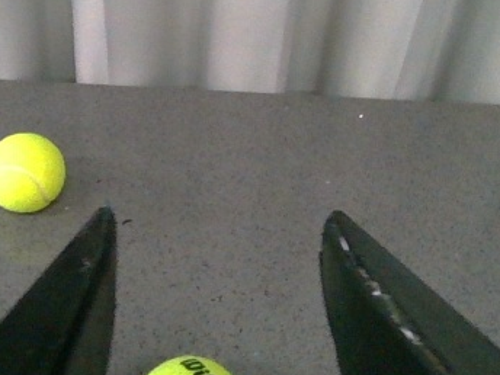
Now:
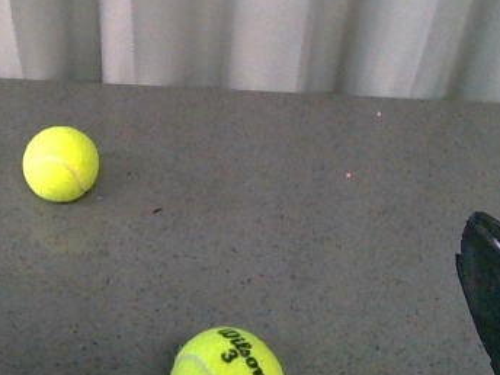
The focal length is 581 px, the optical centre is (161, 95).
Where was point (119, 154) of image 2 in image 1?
[89, 160]
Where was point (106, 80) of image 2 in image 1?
[80, 80]
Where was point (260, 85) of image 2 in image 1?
[239, 85]
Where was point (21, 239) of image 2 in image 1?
out of view
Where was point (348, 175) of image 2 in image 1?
[327, 181]
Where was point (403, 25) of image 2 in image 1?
[386, 24]
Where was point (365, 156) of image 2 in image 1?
[345, 161]
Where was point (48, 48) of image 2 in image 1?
[18, 47]
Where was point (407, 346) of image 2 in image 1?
hidden
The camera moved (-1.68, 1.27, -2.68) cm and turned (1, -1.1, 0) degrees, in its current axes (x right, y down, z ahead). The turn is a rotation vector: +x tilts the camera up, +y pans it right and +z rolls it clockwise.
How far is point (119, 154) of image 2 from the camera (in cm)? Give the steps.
Same point in image 1: (89, 160)
Lens distortion: small
Without the rotation = (89, 160) rotated by (-1, 1.1, 0) degrees = (100, 170)
Parallax in x = 100 − 119 = -19 px
Pixels from centre = 100 − 161 = -61 px
Depth = (focal length × move right − pixels from centre × move ahead) ÷ parallax = (581 × (-1.68) − (-61) × (-2.68)) ÷ (-19) = (-976.08 − 163.48) ÷ (-19) = -1139.56 ÷ (-19) = 60.0 cm
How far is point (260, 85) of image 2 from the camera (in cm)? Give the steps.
Same point in image 1: (239, 85)
Lens distortion: small
Without the rotation = (239, 85) rotated by (-1, 1.1, 0) degrees = (250, 95)
Parallax in x = 250 − 260 = -10 px
Pixels from centre = 250 − 161 = 89 px
Depth = (focal length × move right − pixels from centre × move ahead) ÷ parallax = (581 × (-1.68) − 89 × (-2.68)) ÷ (-10) = (-976.08 − (-238.52)) ÷ (-10) = -737.56 ÷ (-10) = 73.8 cm
